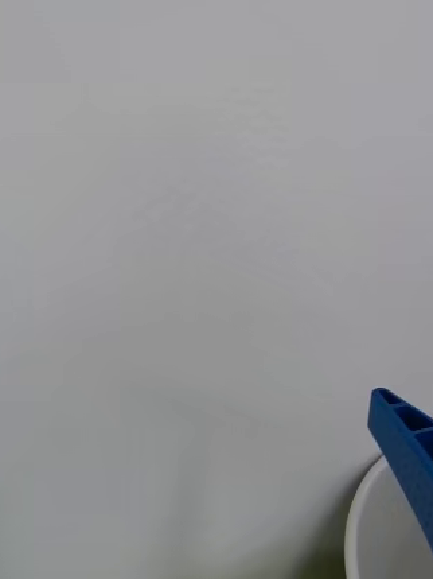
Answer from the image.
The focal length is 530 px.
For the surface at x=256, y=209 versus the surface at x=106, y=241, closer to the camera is the surface at x=106, y=241.
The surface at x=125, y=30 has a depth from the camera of nineteen centimetres.
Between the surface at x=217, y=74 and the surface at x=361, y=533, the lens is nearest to the surface at x=217, y=74.
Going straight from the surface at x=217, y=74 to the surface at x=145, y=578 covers twenty-four centimetres.
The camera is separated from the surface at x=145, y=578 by twenty-six centimetres.
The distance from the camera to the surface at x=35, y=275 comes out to nineteen centimetres.
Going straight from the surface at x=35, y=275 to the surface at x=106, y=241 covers three centimetres.
